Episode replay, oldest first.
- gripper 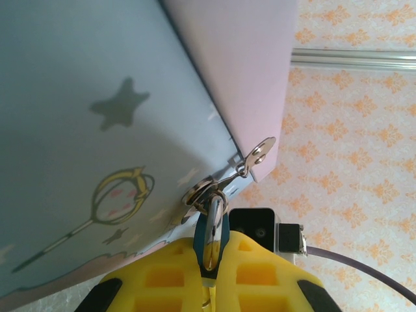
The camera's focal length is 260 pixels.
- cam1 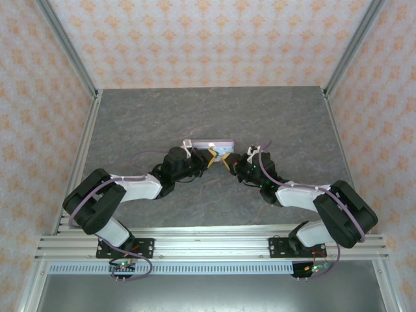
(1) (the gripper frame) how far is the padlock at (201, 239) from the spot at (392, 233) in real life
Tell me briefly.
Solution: Just about 690 mm.
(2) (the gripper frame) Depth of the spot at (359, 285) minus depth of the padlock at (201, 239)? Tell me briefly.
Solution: About 505 mm.
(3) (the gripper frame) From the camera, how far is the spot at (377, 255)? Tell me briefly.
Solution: 589 mm.
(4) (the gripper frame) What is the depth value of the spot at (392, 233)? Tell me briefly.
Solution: 590 mm.
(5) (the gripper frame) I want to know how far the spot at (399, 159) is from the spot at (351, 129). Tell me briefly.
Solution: Approximately 130 mm.
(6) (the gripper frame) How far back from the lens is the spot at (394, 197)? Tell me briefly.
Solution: 604 mm, roughly.
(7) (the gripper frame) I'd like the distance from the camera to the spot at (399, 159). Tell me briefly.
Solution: 618 mm, roughly.
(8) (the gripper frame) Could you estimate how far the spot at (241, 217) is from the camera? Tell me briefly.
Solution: The depth is 219 mm.
